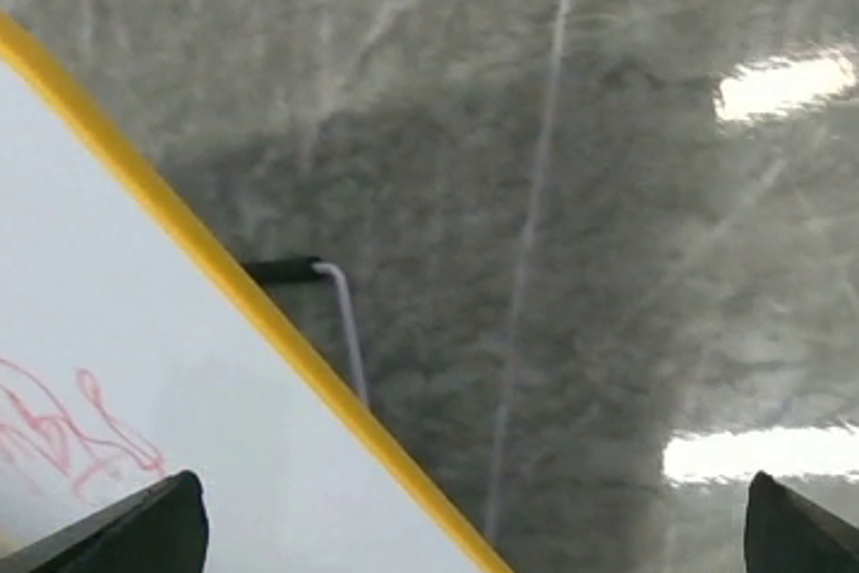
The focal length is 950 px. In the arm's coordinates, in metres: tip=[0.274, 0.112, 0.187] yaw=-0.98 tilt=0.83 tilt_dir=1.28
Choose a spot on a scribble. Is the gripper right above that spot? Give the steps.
Scribble: pixel (8, 418)
Spot straight below the gripper: (820, 318)
Offset right in the picture ≈ -0.254 m
Offset up in the picture ≈ -0.047 m
Picture right, in the arm's axes = (cos(yaw), sin(yaw)) = (cos(-0.98), sin(-0.98)) = (0.557, -0.830)
Picture up, in the arm's axes = (-sin(yaw), cos(yaw)) = (0.830, 0.557)
Move = offset right × picture right + offset up × picture up = -0.254 × (0.557, -0.830) + (-0.047) × (0.830, 0.557) = (-0.180, 0.185) m
New position = tip + move = (0.274, 0.112) + (-0.180, 0.185) = (0.094, 0.297) m
Distance to move = √((-0.180)² + 0.185²) = 0.258 m
Lined up (within 0.02 m)? 0.258 ≥ 0.02, so no
